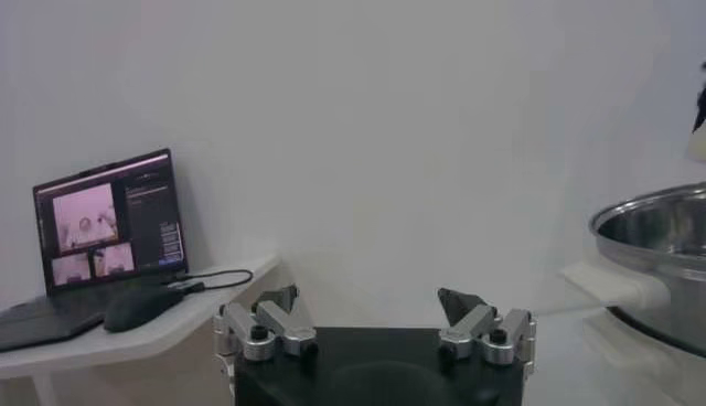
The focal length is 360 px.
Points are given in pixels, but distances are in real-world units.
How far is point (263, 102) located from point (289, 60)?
0.095 metres

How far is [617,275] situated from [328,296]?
521mm

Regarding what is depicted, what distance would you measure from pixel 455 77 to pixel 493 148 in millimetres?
143

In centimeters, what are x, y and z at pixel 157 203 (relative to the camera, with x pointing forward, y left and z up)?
(73.6, 40.3, 0.2)

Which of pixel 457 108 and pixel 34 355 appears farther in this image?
pixel 457 108

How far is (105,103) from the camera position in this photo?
778 millimetres

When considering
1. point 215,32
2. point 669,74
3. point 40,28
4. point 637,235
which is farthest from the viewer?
point 40,28

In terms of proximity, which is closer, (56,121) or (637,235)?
(637,235)

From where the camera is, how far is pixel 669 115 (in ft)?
1.934

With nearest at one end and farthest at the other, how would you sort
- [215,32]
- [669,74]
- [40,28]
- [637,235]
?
[637,235] < [669,74] < [215,32] < [40,28]

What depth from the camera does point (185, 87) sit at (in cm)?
74.1

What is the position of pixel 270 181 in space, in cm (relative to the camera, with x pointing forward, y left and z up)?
(72.6, 16.8, 4.6)

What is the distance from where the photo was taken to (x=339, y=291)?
72.3 cm

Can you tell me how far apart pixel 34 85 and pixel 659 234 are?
1178mm

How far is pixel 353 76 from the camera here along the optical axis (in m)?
0.677

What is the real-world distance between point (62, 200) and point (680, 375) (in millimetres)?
1038

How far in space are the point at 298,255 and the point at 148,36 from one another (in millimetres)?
549

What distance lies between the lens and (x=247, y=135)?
2.383 feet

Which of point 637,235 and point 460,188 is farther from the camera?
point 460,188

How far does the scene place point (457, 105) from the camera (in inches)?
25.53

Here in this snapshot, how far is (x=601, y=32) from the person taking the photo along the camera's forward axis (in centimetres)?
59.5

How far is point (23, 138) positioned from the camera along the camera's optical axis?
0.822 m

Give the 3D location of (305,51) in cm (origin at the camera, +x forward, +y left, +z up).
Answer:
(68.9, 9.5, 29.2)
